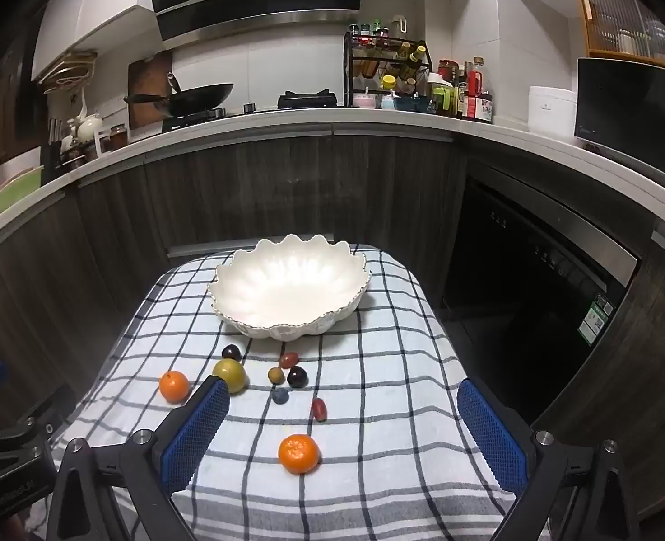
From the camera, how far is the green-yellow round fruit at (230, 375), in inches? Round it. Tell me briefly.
About 13in.

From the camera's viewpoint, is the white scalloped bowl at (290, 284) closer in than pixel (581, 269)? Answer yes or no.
no

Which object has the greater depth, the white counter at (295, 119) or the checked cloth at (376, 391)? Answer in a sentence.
The white counter lies farther out.

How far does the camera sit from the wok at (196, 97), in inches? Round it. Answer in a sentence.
It's about 30in away.

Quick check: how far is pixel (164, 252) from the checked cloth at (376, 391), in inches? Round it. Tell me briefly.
Best guess: 34in.

